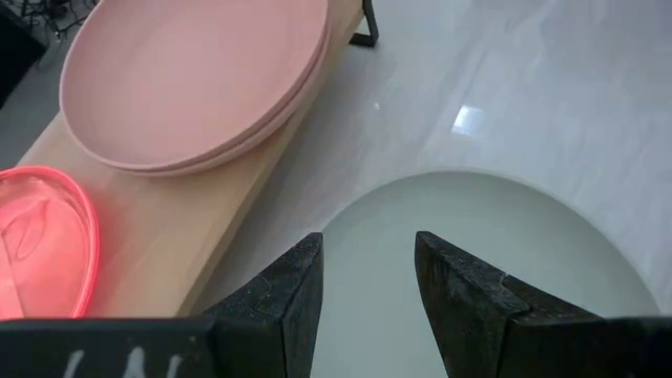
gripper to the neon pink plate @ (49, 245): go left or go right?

left

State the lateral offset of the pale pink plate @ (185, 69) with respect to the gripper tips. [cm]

13.2 to the left

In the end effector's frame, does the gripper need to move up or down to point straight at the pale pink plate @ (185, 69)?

up

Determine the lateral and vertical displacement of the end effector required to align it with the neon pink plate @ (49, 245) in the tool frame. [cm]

20.8 to the left, then 5.7 down

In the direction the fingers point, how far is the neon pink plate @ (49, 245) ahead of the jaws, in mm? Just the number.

106

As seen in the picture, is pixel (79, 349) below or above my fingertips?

below

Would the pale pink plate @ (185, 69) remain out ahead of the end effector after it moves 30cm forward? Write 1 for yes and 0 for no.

0

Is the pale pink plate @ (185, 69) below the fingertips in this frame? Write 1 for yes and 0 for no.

0

